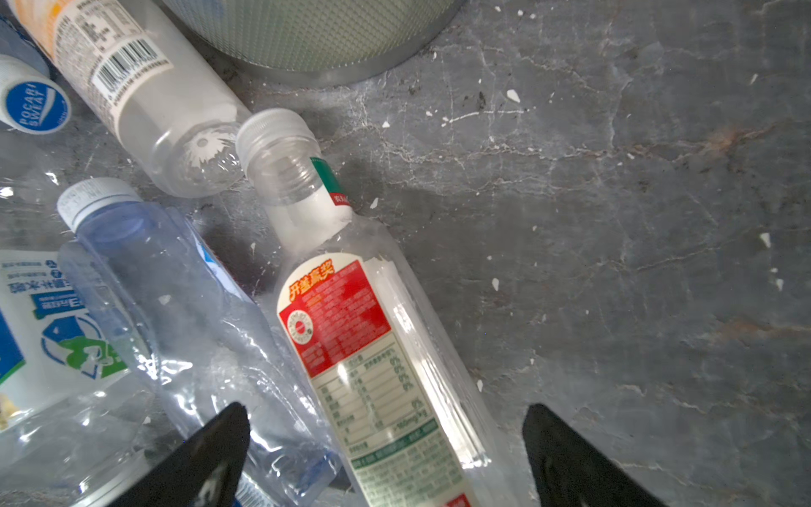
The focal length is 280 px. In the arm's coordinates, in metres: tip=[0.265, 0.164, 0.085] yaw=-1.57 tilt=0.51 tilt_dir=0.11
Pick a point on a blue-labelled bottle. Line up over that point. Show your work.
Blue-labelled bottle: at (190, 331)
Going straight down, the gripper lands at: (385, 401)
Gap right in the image: about -0.089 m
Gap up in the image: about 0.020 m
Image right, in the arm's axes = (cos(yaw), sin(yaw)) = (cos(-1.57), sin(-1.57)) = (0.001, -1.000)
Image up, in the arm's axes = (-sin(yaw), cos(yaw)) = (1.000, 0.001)
Move = gap right * image right + gap up * image up = -0.089 * (0.001, -1.000) + 0.020 * (1.000, 0.001) = (0.020, 0.089) m
New position = tip + move = (0.265, 0.164) + (0.020, 0.089) = (0.285, 0.253) m
Length of the move = sqrt(0.020^2 + 0.089^2) = 0.091 m
Already lined up (within 0.02 m)? 0.091 >= 0.02, so no
